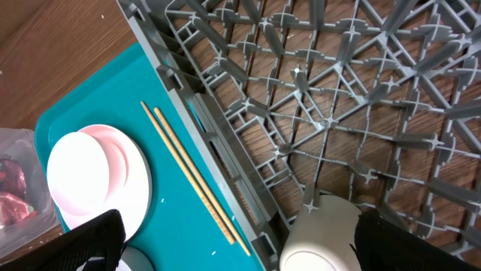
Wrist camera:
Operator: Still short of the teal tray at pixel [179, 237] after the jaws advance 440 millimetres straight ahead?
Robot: no
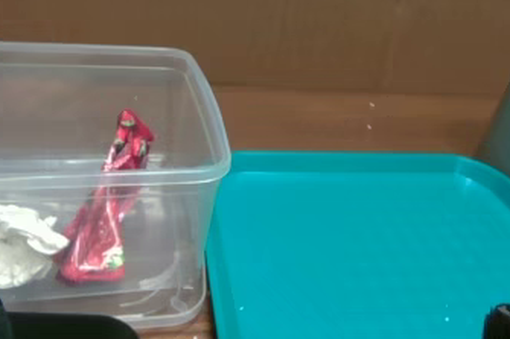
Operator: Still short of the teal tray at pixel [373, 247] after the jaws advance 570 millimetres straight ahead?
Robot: no
